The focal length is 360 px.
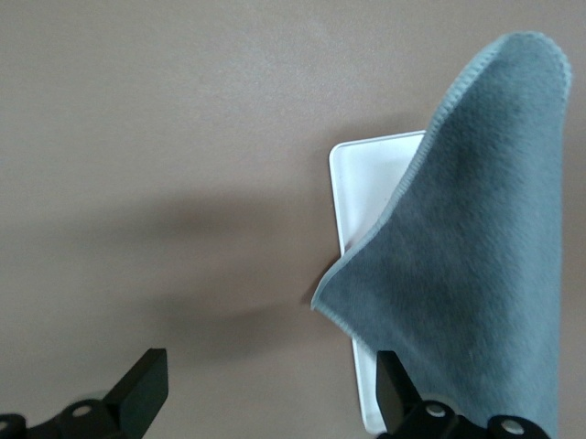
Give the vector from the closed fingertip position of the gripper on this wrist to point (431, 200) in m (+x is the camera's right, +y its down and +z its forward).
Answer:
(0.074, -0.073, 0.001)

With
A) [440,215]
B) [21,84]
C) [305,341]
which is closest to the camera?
[440,215]

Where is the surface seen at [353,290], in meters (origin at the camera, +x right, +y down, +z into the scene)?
(0.040, 0.047, 0.247)

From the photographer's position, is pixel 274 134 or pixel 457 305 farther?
pixel 274 134

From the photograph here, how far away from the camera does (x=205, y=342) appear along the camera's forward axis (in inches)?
10.27

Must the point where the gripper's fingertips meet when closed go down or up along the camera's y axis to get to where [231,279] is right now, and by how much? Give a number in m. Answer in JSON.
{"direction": "up", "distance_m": 0.022}

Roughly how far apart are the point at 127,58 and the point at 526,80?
0.21 meters

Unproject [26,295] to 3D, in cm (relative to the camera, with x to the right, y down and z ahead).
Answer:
(-18.0, 4.8, 23.5)

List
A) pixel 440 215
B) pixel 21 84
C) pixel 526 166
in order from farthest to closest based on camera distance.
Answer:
pixel 21 84
pixel 440 215
pixel 526 166

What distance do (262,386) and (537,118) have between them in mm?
249

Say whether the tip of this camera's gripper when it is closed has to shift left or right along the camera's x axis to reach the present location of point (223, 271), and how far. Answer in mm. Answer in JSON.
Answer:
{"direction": "left", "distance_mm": 41}

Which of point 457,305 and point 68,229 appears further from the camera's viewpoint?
point 68,229

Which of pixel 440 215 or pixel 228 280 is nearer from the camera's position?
pixel 440 215

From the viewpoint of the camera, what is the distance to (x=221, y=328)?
0.26 meters

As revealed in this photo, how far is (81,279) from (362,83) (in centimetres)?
23.4

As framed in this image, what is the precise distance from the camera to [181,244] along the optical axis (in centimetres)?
24.5

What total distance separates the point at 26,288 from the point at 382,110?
0.887 ft

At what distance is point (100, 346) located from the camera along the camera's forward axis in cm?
24.9

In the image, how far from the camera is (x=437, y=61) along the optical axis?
0.816 feet

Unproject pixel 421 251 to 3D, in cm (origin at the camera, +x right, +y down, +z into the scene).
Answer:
(6.5, 1.4, 18.3)

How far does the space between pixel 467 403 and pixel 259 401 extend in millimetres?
168

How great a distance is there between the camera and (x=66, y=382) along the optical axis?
0.819 ft

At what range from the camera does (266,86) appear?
23.4cm

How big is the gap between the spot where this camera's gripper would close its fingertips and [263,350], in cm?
11.2

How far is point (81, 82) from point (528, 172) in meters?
0.24

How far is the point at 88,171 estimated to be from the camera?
8.91 inches

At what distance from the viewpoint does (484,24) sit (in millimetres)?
249
